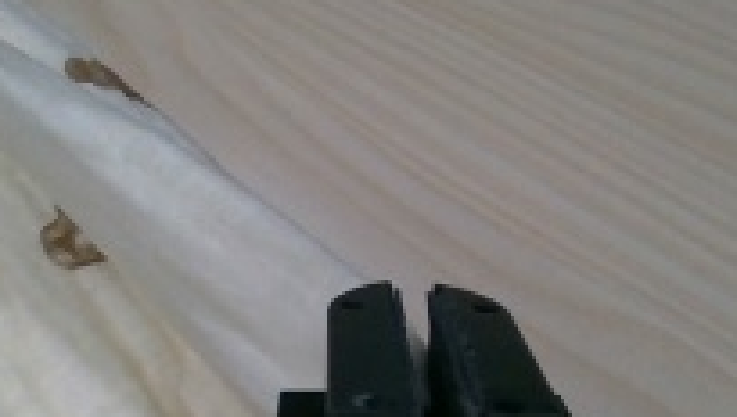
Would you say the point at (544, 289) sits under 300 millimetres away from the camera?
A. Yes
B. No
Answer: A. Yes
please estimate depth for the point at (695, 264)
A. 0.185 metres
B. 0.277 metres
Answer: A. 0.185 metres
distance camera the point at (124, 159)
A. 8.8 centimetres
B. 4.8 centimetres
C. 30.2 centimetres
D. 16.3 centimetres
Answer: D. 16.3 centimetres
